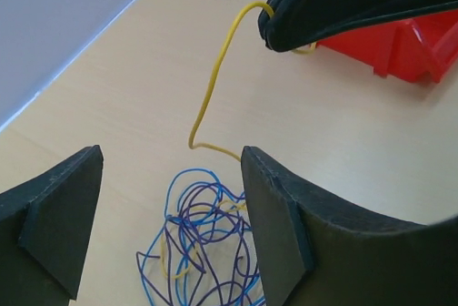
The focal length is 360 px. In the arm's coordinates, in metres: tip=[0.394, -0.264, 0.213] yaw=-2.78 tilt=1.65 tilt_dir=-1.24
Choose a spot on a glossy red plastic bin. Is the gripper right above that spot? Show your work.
Glossy red plastic bin: at (412, 49)
Where the gripper would land: (245, 294)
Offset right in the picture ≈ 0.193 m
Offset up in the picture ≈ 0.185 m
Picture right, in the arm's axes = (cos(yaw), sin(yaw)) = (cos(-2.78), sin(-2.78)) = (-0.935, -0.354)
Picture up, in the arm's axes = (-sin(yaw), cos(yaw)) = (0.354, -0.935)
Move = offset right × picture right + offset up × picture up = 0.193 × (-0.935, -0.354) + 0.185 × (0.354, -0.935) = (-0.115, -0.241) m
Goal = tip + move = (0.394, -0.264) + (-0.115, -0.241) = (0.279, -0.505) m
Distance to move = √((-0.115)² + (-0.241)²) = 0.267 m
Lined up (within 0.02 m)? 0.267 ≥ 0.02, so no
